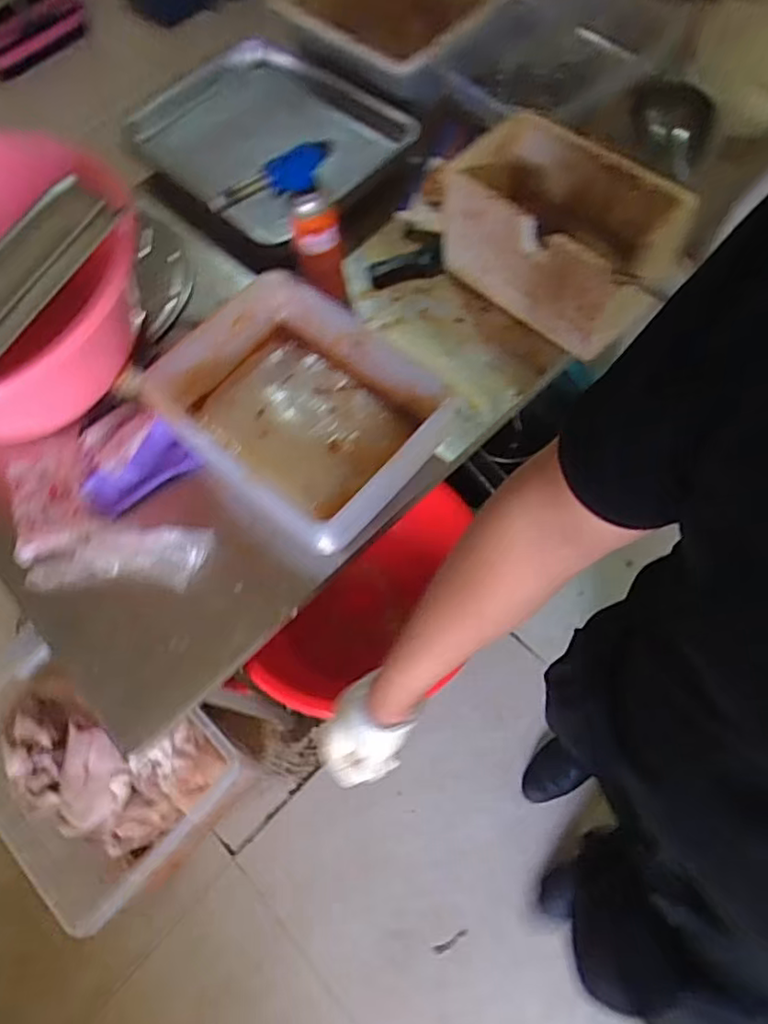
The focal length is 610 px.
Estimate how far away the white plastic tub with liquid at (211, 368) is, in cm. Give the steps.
Edge pixels: (201, 324), (399, 491)
Physical size ≈ 33.1 cm
Apparent size = √((399 − 201)² + (491 − 324)²) = 259 px
Depth = focal length × physical size ÷ apparent size = 610 × 33.1 ÷ 259 = 78.0 cm
